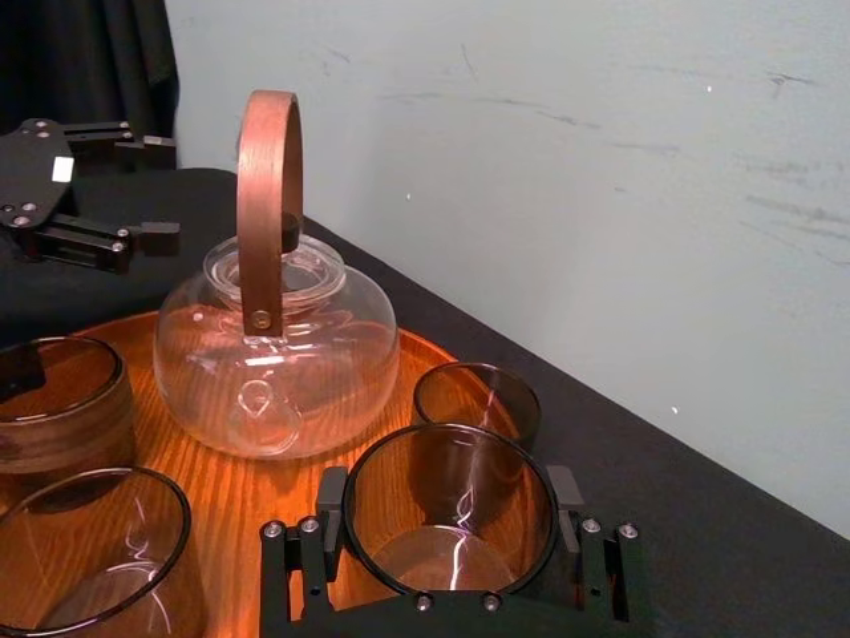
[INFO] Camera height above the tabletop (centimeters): 22.3
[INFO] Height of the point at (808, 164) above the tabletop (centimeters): 17.9
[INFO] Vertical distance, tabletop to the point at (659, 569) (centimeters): 0.0
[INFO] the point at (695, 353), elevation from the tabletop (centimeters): 5.6
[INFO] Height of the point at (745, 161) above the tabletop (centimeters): 17.4
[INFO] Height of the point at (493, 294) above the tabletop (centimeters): 2.4
